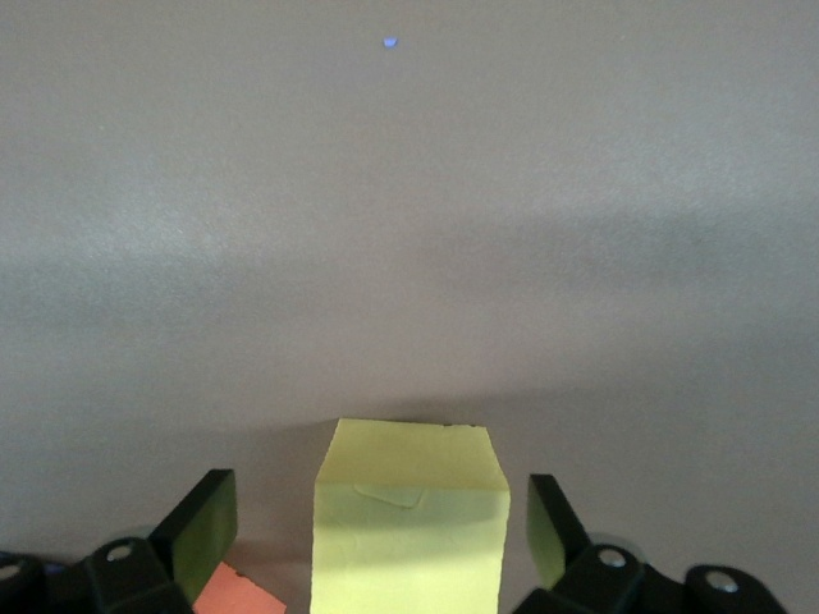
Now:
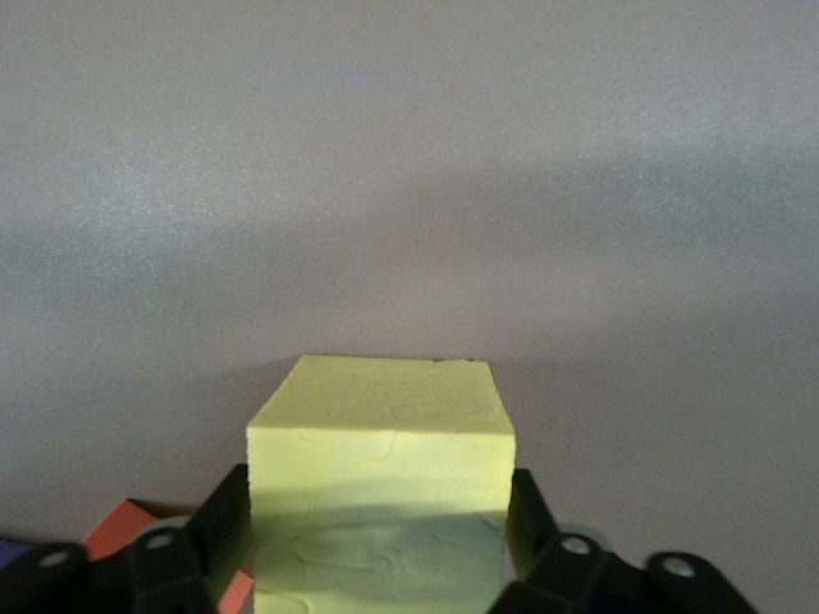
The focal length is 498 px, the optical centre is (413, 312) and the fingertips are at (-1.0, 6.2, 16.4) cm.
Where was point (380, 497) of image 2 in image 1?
[410, 541]
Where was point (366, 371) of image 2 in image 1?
[393, 434]
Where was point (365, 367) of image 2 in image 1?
[391, 430]
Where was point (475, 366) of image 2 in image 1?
[477, 431]
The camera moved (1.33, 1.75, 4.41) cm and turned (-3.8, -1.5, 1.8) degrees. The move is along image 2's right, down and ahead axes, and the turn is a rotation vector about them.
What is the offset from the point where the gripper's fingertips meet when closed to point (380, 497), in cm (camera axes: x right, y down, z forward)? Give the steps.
Match in image 1: (410, 541)
Lens distortion: small
Corrected for the turn = (410, 541) rotated by (3.8, 1.5, -1.8) degrees = (429, 502)
Parallax in x = 429 − 380 = 49 px
Pixels from centre = 429 − 413 = 16 px
Depth = (focal length × move right − pixels from centre × move ahead) ÷ parallax = (498 × 1.33 − 16 × 4.41) ÷ 49 = (662.34 − 70.56) ÷ 49 = 591.78 ÷ 49 = 12.1 cm
Right of the camera = (x − centre x) × depth ÷ focal length = (380 − 413) × 12.1 ÷ 498 = -0.8 cm
Down from the camera = (y − centre y) × depth ÷ focal length = (497 − 312) × 12.1 ÷ 498 = 4.5 cm
Offset = (right, down, depth) − fingertips = (-0.8, 4.5, 12.1) − (-1.0, 6.2, 16.4) = (0.2, -1.7, -4.3) cm
Between the fingers? no
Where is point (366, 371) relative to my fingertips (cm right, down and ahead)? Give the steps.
Match in image 1: (393, 434)
Lens distortion: small
Corrected for the turn = (393, 434) rotated by (3.8, 1.5, -1.8) degrees = (410, 400)
Parallax in x = 410 − 366 = 44 px
Pixels from centre = 410 − 413 = -3 px
Depth = (focal length × move right − pixels from centre × move ahead) ÷ parallax = (498 × 1.33 − (-3) × 4.41) ÷ 44 = (662.34 − (-13.23)) ÷ 44 = 675.57 ÷ 44 = 15.4 cm
Right of the camera = (x − centre x) × depth ÷ focal length = (366 − 413) × 15.4 ÷ 498 = -1.5 cm
Down from the camera = (y − centre y) × depth ÷ focal length = (371 − 312) × 15.4 ÷ 498 = 1.8 cm
Offset = (right, down, depth) − fingertips = (-1.5, 1.8, 15.4) − (-1.0, 6.2, 16.4) = (-0.5, -4.4, -1.0) cm
Between the fingers? no
